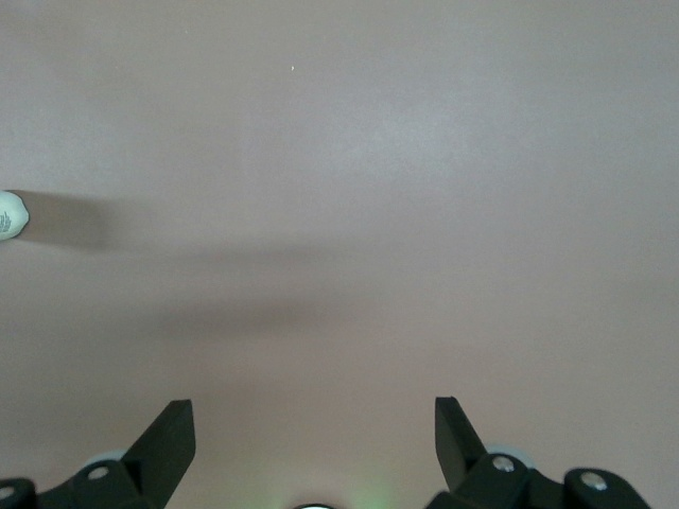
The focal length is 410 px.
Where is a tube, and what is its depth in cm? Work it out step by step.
Position in the image: (10, 215)
Edges: (14, 194), (14, 237)
Span in the image = 237 - 194 = 43 px
Actual span ≈ 6.1 cm
Distance = focal length · actual span / span in the image = 410 · 6.1 / 43 = 58.2 cm
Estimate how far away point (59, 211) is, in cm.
60.6
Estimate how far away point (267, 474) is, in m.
0.685
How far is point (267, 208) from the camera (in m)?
0.610
